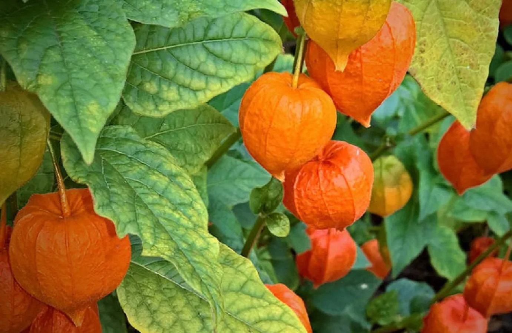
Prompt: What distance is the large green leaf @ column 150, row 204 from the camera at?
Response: 15.8 inches.

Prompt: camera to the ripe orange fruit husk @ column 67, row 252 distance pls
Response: 15.5 inches.

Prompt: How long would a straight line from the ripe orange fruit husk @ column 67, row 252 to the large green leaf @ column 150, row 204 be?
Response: 1.4 inches.

